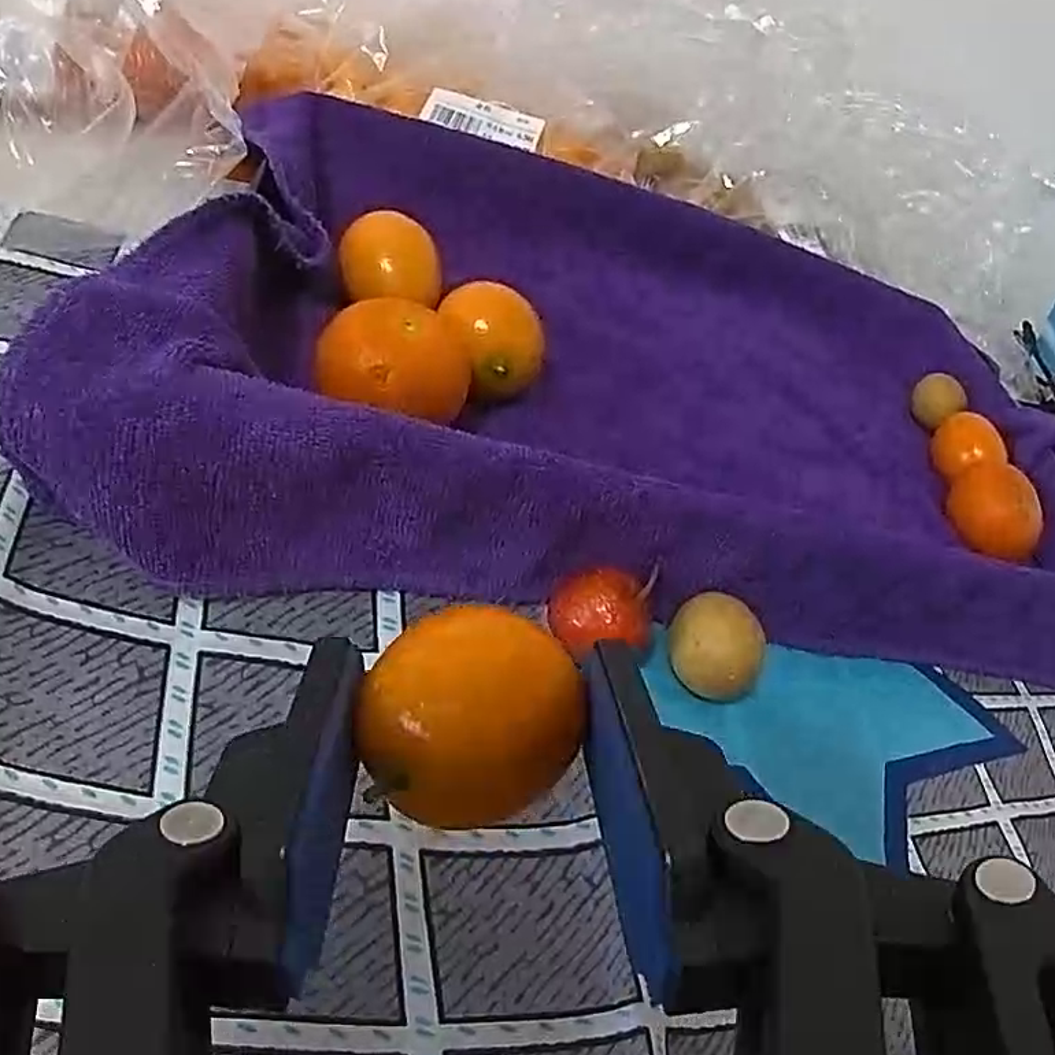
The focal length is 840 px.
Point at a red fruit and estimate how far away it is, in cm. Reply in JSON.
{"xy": [593, 607], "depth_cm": 17.8}
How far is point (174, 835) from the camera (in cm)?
7.1
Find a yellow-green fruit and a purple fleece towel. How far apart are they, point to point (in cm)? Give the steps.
Yellow-green fruit: at (715, 644), depth ~ 18.1 cm
Purple fleece towel: at (715, 421), depth ~ 28.1 cm
Offset in the image plane ~ 6.1 cm
Depth offset = 28.1 - 18.1 = 10.0 cm
Distance = sqrt(offset in the image plane**2 + depth offset**2) = sqrt(6.1**2 + 10.0**2) = 11.7 cm
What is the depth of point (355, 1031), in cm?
11.0
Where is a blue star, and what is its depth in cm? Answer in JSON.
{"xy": [837, 737], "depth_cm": 19.2}
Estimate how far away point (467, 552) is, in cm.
18.2
